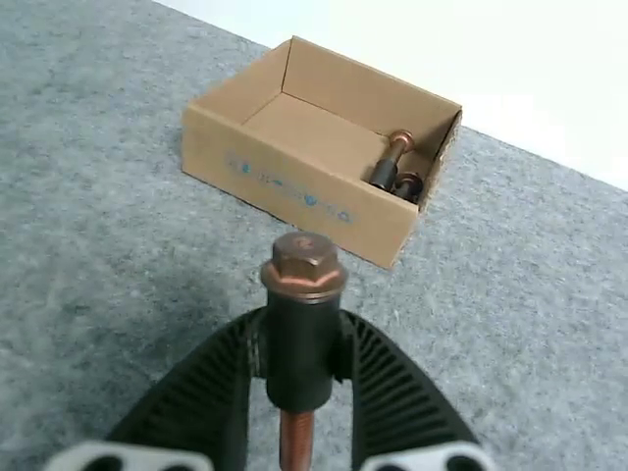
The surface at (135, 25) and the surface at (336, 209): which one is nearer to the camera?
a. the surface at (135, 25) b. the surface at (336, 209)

b. the surface at (336, 209)

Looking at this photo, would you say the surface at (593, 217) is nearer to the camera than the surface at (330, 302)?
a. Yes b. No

b. No

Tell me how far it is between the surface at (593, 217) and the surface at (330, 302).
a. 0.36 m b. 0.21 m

a. 0.36 m

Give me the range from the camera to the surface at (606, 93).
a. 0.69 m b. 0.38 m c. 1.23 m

b. 0.38 m

